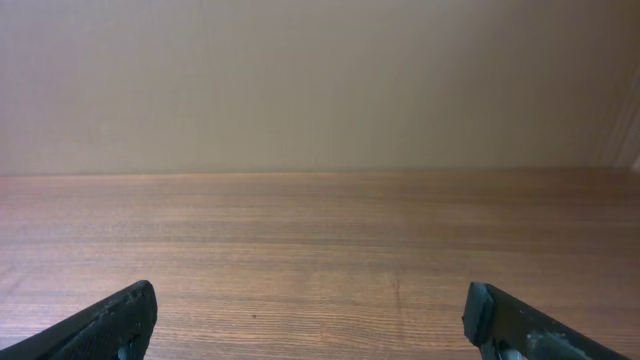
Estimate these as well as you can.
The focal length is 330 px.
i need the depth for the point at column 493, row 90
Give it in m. About 0.562 meters.
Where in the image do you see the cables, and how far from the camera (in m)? Cables not found.
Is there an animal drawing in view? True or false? False.
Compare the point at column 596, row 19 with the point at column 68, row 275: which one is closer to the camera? The point at column 68, row 275.
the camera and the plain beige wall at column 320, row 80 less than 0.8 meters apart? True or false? True.
